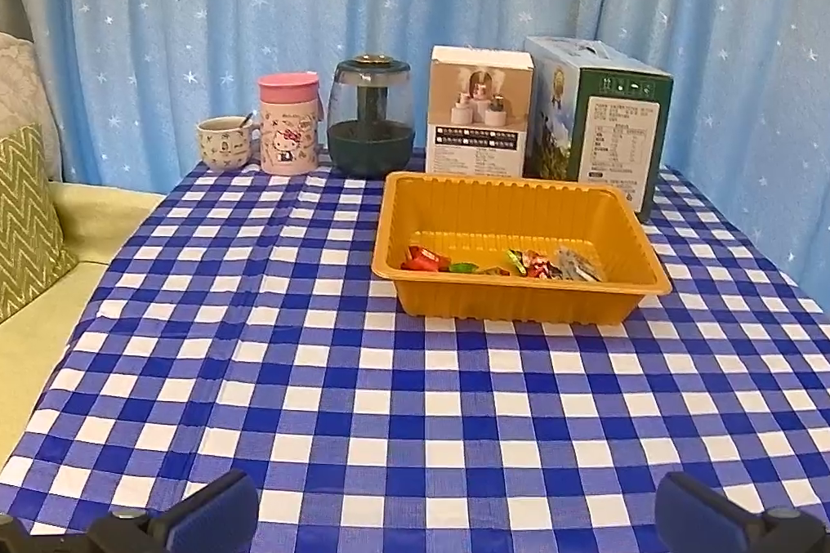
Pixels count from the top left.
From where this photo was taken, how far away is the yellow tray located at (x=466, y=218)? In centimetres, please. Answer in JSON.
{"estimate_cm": 69.5}

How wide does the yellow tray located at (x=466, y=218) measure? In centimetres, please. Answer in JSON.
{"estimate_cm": 27.1}

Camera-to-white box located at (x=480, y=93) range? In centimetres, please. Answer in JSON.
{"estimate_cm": 75.1}

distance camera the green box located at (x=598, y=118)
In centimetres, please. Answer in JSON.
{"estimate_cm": 69.5}

